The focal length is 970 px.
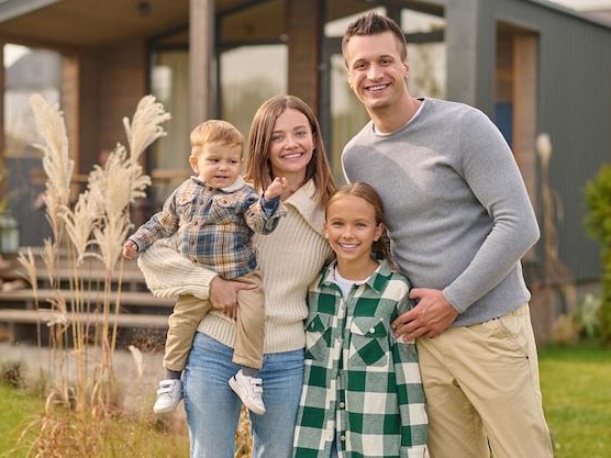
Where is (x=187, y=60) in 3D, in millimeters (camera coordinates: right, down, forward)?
(-1558, -2217, 12817)

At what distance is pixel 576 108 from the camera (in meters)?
12.7

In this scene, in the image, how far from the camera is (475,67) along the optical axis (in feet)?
30.7

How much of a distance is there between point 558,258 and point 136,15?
6100mm

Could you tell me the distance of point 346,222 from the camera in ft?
10.8

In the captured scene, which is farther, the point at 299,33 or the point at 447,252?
the point at 299,33

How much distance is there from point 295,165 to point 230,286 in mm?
482

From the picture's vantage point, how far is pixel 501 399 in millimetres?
3255

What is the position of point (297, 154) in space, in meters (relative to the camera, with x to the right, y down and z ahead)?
(-0.03, -0.26, 3.36)

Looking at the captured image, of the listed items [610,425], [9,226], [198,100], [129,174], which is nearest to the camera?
[129,174]

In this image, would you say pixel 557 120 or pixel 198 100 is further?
pixel 557 120

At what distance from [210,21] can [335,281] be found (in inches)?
245

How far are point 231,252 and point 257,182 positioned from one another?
30 centimetres

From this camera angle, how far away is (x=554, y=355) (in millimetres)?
10050

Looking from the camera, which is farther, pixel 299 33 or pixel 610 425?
pixel 299 33

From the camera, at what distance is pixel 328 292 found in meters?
3.38

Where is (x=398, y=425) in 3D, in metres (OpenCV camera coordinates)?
(0.31, 0.67, 3.28)

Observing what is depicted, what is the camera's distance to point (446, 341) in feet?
10.8

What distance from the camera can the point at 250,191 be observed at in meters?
3.30

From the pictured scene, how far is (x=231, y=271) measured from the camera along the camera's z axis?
3.26 metres

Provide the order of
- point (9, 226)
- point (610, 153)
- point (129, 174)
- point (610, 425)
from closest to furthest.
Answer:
point (129, 174) < point (610, 425) < point (9, 226) < point (610, 153)

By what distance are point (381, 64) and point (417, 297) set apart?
807 mm

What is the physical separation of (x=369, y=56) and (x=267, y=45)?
9.14 meters
